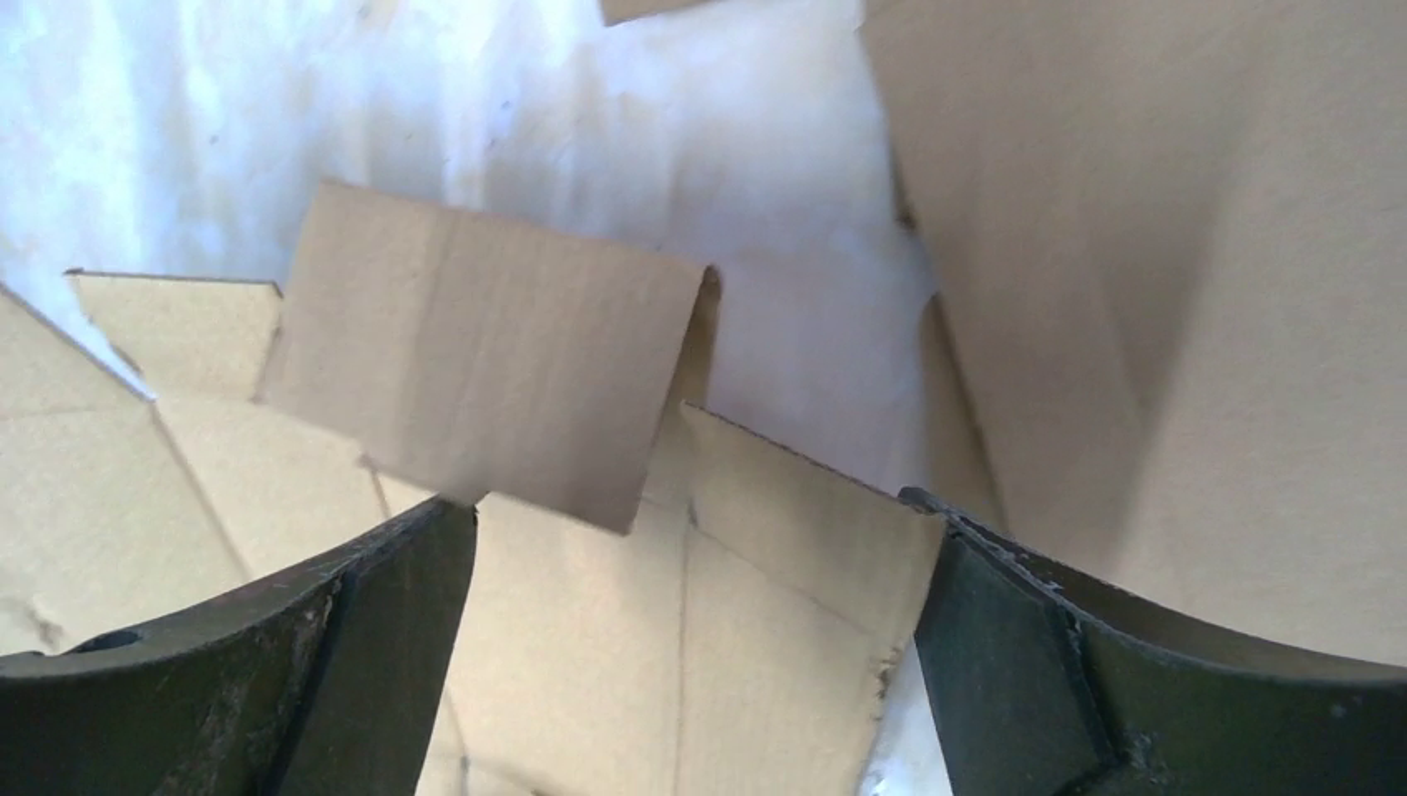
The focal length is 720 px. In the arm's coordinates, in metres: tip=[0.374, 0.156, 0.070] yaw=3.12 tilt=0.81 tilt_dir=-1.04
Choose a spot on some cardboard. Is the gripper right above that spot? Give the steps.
Cardboard: at (1160, 224)
Spot straight below the gripper: (684, 501)
Offset right in the image ≈ 0.081 m
Offset up in the image ≈ 0.057 m
Image right, in the arm's axes = (cos(yaw), sin(yaw)) = (cos(3.12), sin(3.12)) = (-1.000, 0.022)
Image up, in the arm's axes = (-sin(yaw), cos(yaw)) = (-0.022, -1.000)
Move = offset right · image right + offset up · image up = 0.081 · (-1.000, 0.022) + 0.057 · (-0.022, -1.000) = (-0.082, -0.055) m
Goal = tip + move = (0.374, 0.156) + (-0.082, -0.055) = (0.292, 0.101) m
Length of the move = √((-0.082)² + (-0.055)²) = 0.099 m
Lined up (within 0.02 m)? 0.099 ≥ 0.02, so no
